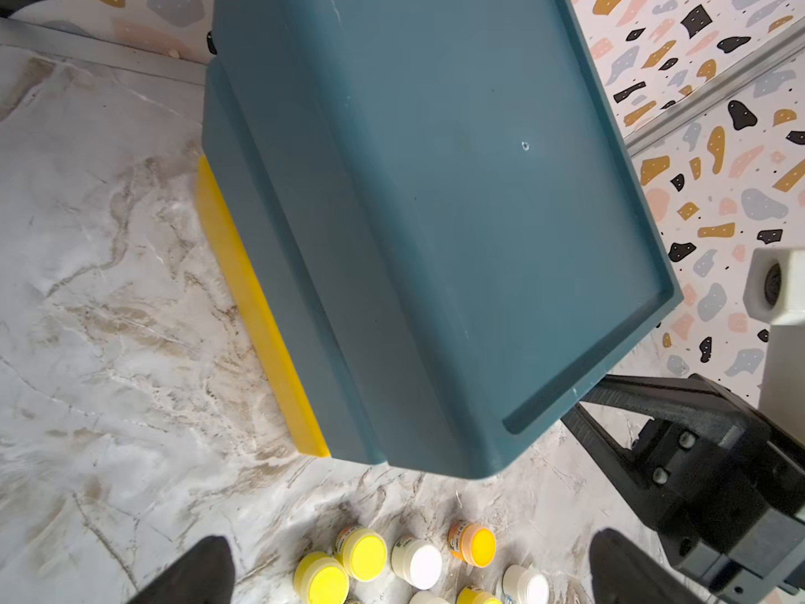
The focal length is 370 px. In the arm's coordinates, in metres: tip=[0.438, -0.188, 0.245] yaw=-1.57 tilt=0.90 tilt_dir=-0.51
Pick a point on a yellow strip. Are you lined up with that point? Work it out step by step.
Yellow strip: at (300, 403)
Spot straight below the gripper: (251, 489)
Gap right in the picture ≈ 0.015 m
Gap up in the picture ≈ 0.055 m
Picture right, in the arm's axes = (cos(yaw), sin(yaw)) = (cos(-1.57), sin(-1.57)) = (0.001, -1.000)
Picture up, in the arm's axes = (-sin(yaw), cos(yaw)) = (1.000, 0.001)
Move = gap right · picture right + gap up · picture up = 0.015 · (0.001, -1.000) + 0.055 · (1.000, 0.001) = (0.055, -0.015) m
New position = tip + move = (0.438, -0.188) + (0.055, -0.015) = (0.493, -0.203) m
Length of the move = √(0.055² + (-0.015)²) = 0.057 m
Lined up (within 0.02 m)? 0.057 ≥ 0.02, so no
